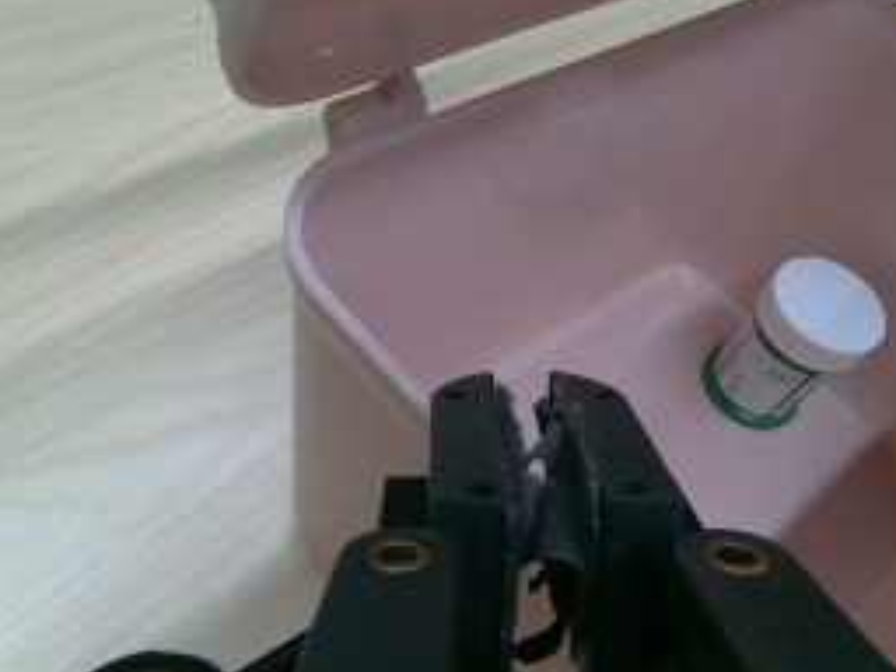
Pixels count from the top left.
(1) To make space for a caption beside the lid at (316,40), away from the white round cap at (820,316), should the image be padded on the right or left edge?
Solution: left
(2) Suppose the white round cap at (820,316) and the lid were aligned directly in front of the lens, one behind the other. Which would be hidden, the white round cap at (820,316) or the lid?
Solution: the white round cap
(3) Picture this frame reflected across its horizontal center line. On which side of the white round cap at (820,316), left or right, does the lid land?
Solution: left
